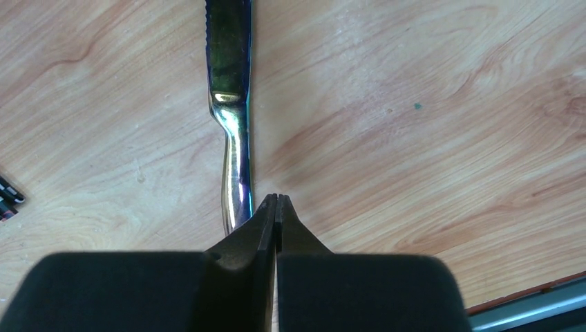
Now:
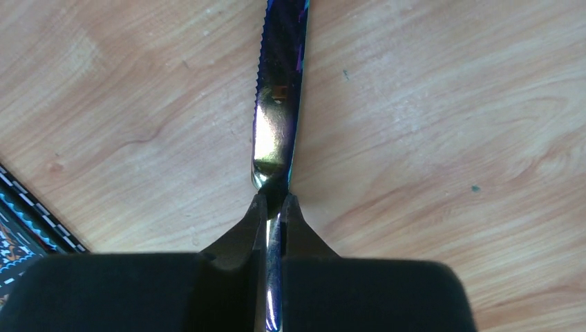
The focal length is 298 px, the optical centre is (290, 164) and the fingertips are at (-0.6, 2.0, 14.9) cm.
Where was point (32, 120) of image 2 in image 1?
out of view
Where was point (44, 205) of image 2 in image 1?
out of view
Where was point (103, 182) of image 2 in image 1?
[31, 111]
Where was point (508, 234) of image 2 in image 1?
[449, 155]
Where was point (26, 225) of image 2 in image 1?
out of view
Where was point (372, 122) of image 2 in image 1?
[315, 35]
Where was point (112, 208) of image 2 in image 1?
[44, 143]
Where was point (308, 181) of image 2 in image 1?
[256, 101]
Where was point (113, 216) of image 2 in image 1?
[47, 152]
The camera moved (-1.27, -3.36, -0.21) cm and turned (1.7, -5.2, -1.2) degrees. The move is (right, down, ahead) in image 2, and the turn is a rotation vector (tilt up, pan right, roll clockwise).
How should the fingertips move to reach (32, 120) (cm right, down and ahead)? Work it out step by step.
In image 1: out of view, so can't triangulate
Depth ≈ 14.8 cm
Right of the camera ≈ -13.0 cm
Down from the camera ≈ -2.2 cm
From the fingertips = (right, down, depth) − fingertips = (-13.0, -2.2, 14.8) − (-0.6, 2.0, 14.9) = (-12.4, -4.2, -0.1) cm
Would closing now pinch that exact spot? no
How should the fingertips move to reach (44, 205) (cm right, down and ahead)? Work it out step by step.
In image 1: out of view, so can't triangulate
Depth ≈ 17.0 cm
Right of the camera ≈ -14.2 cm
Down from the camera ≈ 2.4 cm
From the fingertips = (right, down, depth) − fingertips = (-14.2, 2.4, 17.0) − (-0.6, 2.0, 14.9) = (-13.6, 0.4, 2.1) cm
Would closing now pinch that exact spot? no
